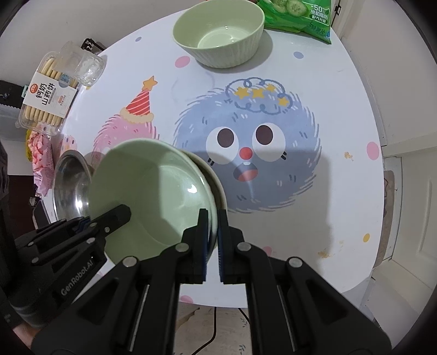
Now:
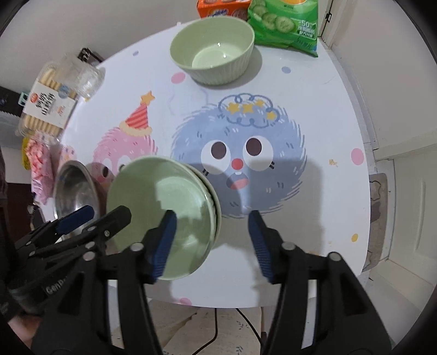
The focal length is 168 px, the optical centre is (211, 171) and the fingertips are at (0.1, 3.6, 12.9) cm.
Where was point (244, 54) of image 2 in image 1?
[253, 35]
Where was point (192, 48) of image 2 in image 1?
[197, 30]
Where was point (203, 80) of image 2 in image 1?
[209, 63]
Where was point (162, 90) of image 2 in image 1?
[166, 75]
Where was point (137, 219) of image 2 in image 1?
[134, 212]
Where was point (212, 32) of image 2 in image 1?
[219, 14]
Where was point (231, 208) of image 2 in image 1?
[238, 202]
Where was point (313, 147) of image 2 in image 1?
[327, 138]
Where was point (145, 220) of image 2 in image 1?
[143, 212]
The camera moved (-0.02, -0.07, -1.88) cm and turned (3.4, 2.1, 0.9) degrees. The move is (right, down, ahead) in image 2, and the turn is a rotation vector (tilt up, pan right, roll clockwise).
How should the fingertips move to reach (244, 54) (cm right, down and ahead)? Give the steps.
Match in image 1: (253, 35)
Lens distortion: too large to triangulate
Depth: about 15.7 cm
Right of the camera: about 3.8 cm
Down from the camera: about -13.5 cm
Offset = (right, down, depth) - fingertips = (3.8, -13.5, 15.7) - (0.1, 3.6, 12.9) = (3.7, -17.1, 2.8) cm
Between the fingers? no
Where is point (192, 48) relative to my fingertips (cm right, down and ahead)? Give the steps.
Match in image 1: (197, 30)
Lens distortion: too large to triangulate
Depth: about 21.4 cm
Right of the camera: about -3.0 cm
Down from the camera: about -19.6 cm
Offset = (right, down, depth) - fingertips = (-3.0, -19.6, 21.4) - (0.1, 3.6, 12.9) = (-3.1, -23.2, 8.5) cm
Between the fingers? no
